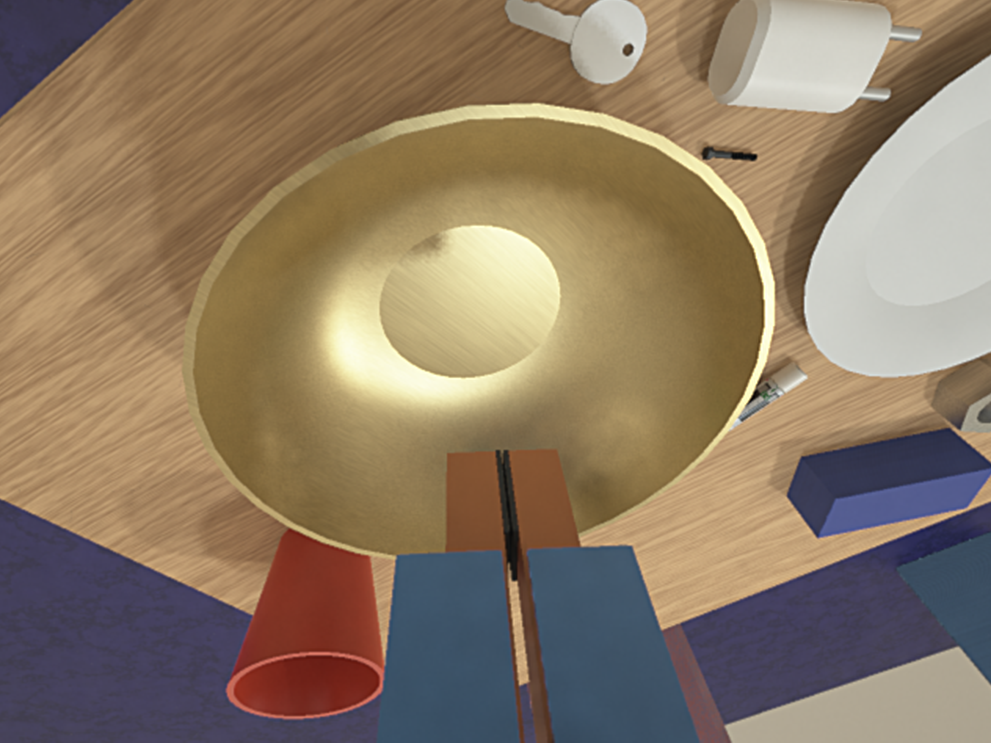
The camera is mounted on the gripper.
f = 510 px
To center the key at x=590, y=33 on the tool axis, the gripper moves 33 mm right and 111 mm up.
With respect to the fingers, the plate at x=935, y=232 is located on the right.
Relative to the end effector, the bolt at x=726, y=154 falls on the right.
